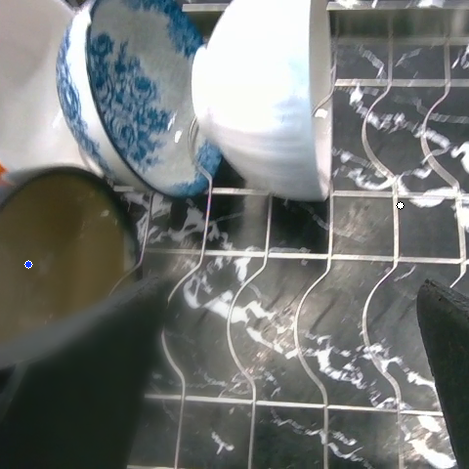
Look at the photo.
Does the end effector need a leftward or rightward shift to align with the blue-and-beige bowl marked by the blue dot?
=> left
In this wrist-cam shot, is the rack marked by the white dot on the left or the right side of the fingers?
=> right
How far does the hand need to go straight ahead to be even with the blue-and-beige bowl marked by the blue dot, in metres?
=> ~0.03 m
